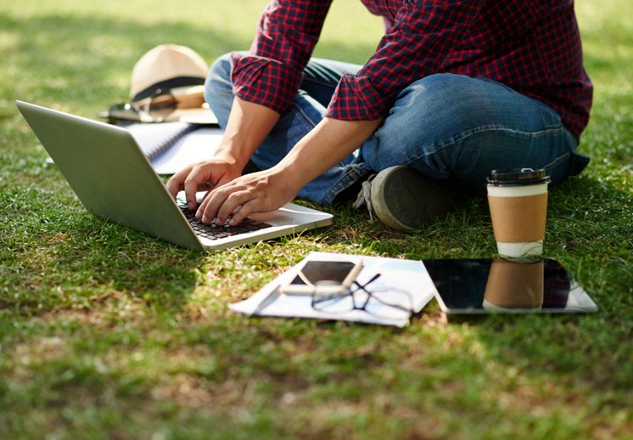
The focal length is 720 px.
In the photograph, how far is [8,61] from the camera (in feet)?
16.4

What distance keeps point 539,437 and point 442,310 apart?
431mm

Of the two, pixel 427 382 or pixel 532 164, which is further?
pixel 532 164

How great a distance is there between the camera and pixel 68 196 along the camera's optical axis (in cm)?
233

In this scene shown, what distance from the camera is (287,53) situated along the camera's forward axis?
2.26 metres

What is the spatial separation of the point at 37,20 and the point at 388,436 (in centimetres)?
710

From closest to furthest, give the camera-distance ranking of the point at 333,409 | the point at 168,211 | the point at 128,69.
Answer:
the point at 333,409, the point at 168,211, the point at 128,69

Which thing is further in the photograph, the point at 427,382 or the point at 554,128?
the point at 554,128

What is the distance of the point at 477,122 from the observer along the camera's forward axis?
1860mm

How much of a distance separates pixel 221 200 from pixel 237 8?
24.3 ft

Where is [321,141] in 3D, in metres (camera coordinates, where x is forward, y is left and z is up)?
(1.86, -0.01, 0.20)

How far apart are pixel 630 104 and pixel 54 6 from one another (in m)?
6.75

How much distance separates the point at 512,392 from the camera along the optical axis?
116cm

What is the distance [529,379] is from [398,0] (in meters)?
1.33

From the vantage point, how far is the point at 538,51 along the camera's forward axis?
6.67 ft

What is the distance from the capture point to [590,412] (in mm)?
1105

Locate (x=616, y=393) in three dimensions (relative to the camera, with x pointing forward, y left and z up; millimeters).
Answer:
(1147, -481, -278)

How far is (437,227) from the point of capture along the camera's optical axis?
198cm

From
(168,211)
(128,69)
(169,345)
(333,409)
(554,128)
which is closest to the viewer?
(333,409)

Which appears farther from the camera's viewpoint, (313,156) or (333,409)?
(313,156)

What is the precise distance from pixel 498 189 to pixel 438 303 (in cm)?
31

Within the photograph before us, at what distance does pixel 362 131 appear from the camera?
6.30 feet

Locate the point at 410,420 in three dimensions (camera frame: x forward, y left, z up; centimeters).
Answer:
(110, -14, -31)
